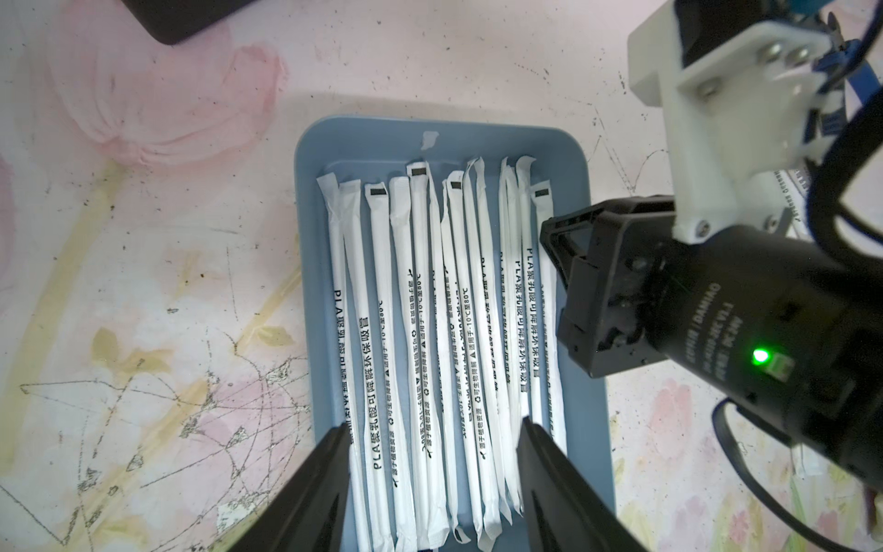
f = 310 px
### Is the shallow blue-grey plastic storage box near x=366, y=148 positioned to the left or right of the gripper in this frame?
left

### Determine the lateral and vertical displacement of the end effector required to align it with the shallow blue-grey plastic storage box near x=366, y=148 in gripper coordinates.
4.4 cm to the left / 6.4 cm up

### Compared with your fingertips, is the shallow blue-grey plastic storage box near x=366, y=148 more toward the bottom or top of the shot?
top

